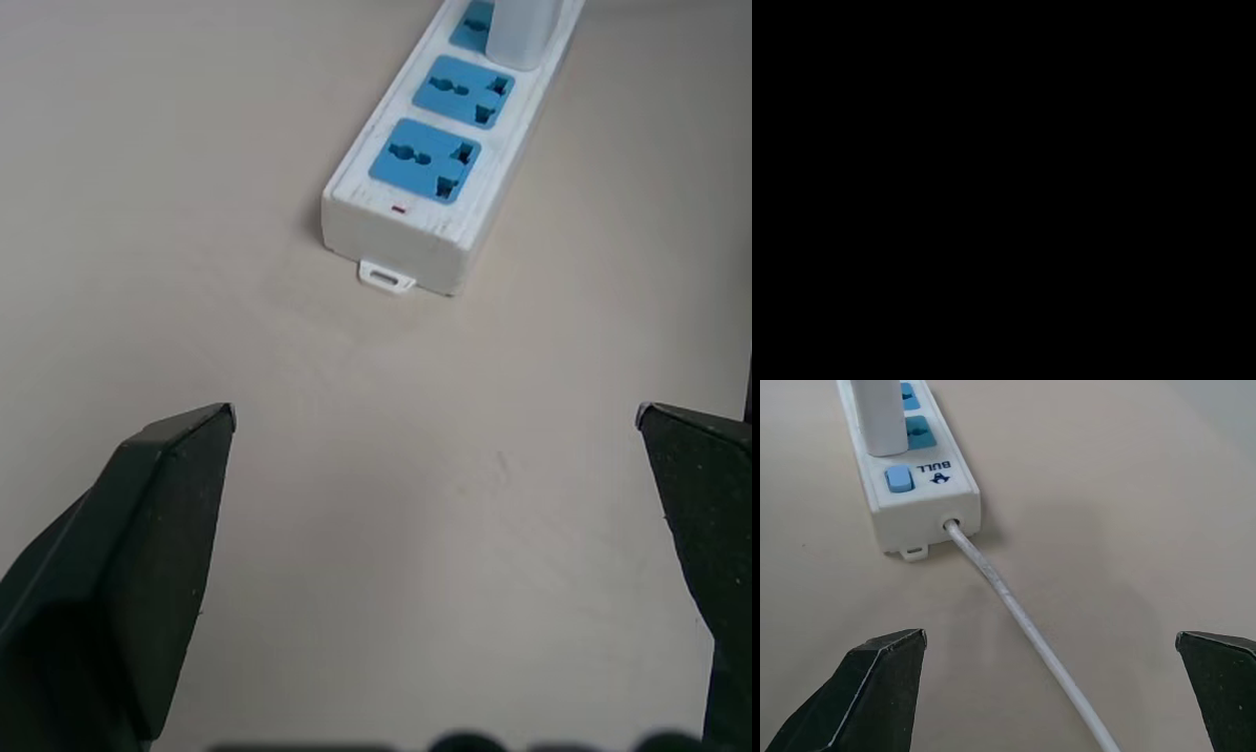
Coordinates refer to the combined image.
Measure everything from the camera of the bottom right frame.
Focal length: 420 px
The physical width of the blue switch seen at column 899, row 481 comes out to 0.5 inches.
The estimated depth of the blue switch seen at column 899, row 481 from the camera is 8.5 inches.
